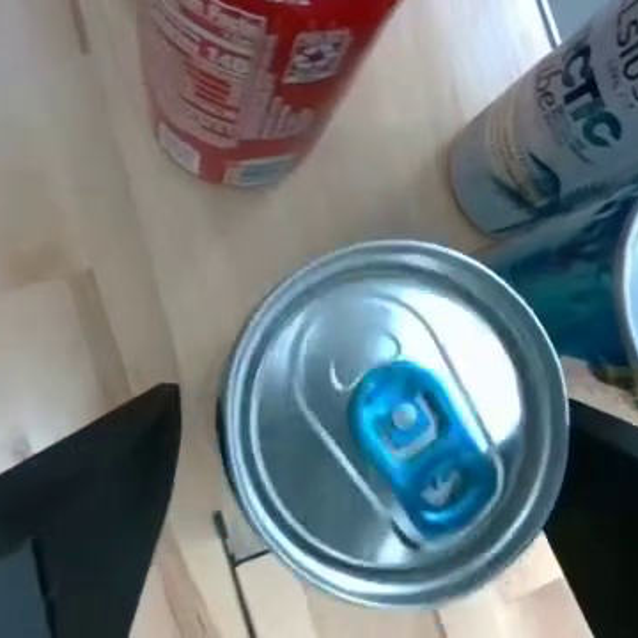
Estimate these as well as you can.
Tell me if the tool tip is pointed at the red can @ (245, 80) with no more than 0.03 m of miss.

no

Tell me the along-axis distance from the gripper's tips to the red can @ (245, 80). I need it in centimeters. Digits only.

5.5

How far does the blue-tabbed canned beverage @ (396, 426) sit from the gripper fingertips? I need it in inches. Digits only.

1.1

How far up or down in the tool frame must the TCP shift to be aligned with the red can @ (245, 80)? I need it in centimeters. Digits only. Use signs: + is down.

-6.0

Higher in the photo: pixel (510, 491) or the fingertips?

the fingertips

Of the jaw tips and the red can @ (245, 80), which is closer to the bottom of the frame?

the jaw tips

